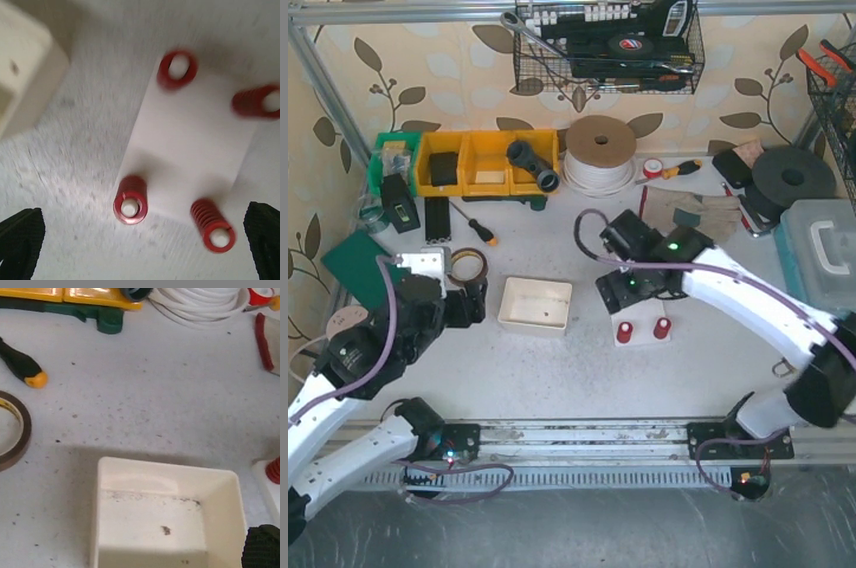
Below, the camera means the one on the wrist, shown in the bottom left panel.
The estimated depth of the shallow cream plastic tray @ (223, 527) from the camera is 0.355 meters.
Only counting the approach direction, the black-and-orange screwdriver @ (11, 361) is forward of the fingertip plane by 0.332 meters.
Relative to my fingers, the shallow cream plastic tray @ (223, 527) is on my right.
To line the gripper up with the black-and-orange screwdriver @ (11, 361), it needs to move 0.131 meters left.
